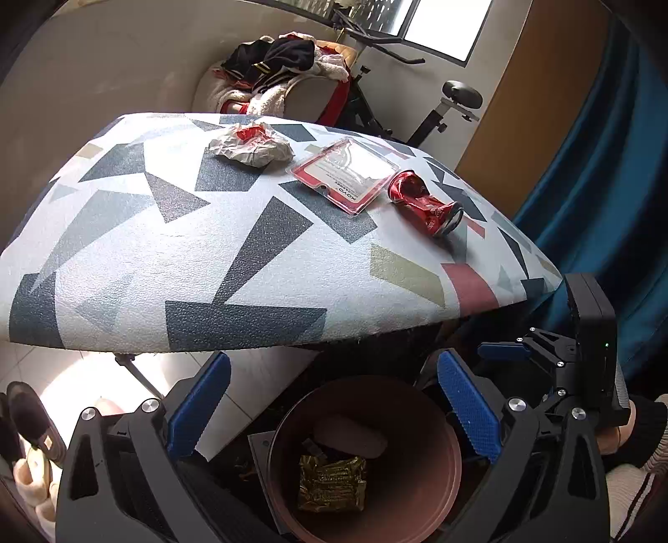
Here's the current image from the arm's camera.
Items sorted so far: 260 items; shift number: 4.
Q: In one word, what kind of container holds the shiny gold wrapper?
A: Bin
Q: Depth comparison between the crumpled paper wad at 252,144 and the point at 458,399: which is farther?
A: the crumpled paper wad at 252,144
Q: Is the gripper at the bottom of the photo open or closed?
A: The gripper is open.
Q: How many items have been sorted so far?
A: 260 items
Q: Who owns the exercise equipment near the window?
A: The photo does not show who owns it, so I cannot tell.
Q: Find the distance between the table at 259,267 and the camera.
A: 7.9 in
